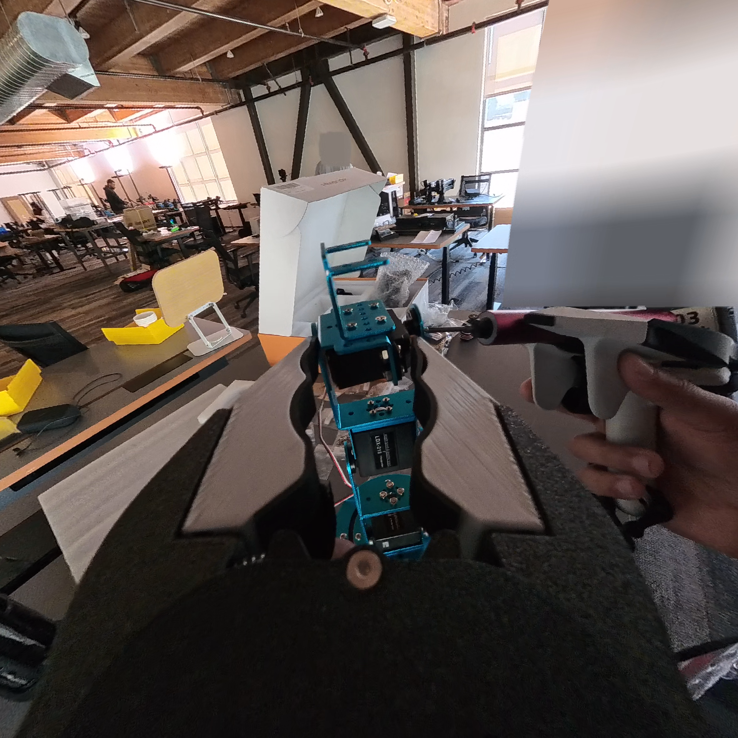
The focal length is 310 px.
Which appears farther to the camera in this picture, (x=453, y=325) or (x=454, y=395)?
(x=453, y=325)

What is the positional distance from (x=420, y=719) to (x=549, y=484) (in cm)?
5.0

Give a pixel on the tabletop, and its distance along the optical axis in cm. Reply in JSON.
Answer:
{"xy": [132, 383], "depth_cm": 123.7}

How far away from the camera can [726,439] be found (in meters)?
0.179

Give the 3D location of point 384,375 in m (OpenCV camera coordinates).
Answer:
(0.007, 0.003, 0.144)

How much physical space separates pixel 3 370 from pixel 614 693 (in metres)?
5.096

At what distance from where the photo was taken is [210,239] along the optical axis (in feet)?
14.229

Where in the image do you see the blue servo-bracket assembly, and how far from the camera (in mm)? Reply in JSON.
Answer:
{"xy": [369, 403], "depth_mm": 200}

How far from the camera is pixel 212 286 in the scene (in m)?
1.391

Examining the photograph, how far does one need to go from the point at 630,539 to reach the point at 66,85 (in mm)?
5549

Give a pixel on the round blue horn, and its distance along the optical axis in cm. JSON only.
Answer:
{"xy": [418, 321], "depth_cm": 16.3}

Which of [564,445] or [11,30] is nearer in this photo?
[564,445]

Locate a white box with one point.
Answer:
(315, 243)

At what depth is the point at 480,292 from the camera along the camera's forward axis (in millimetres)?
3485

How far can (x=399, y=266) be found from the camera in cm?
76.9

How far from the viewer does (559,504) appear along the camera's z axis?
0.216ft

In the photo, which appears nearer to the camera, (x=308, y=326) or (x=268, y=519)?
(x=268, y=519)

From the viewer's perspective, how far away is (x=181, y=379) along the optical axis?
124.7cm

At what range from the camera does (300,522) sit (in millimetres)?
72

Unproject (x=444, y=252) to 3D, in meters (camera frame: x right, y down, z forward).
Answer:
(0.675, -1.039, 2.766)

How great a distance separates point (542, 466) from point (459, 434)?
2.0cm
